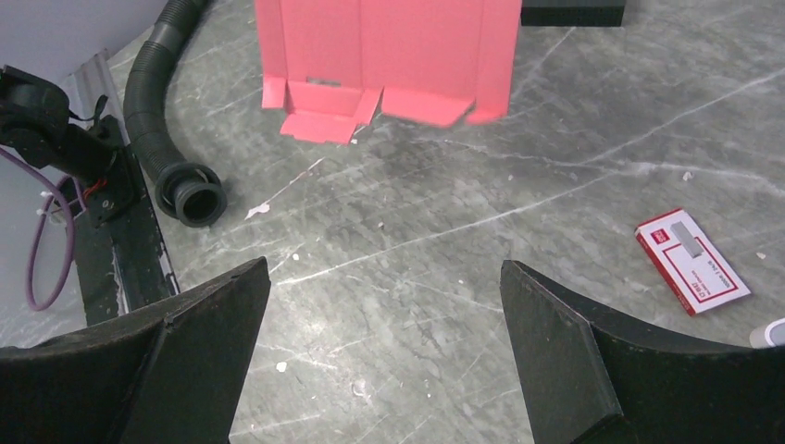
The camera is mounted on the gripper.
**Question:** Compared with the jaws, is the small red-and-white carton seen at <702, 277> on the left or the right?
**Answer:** right

